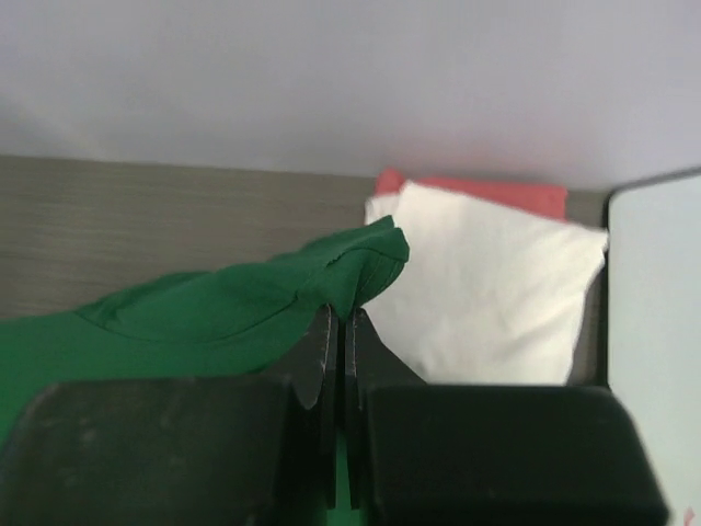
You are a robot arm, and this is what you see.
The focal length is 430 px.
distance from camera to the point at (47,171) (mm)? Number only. 618
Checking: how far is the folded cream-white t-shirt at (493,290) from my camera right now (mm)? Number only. 406
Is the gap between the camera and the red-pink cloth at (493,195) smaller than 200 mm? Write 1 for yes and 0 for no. 0
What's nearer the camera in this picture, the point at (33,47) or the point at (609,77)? point at (609,77)
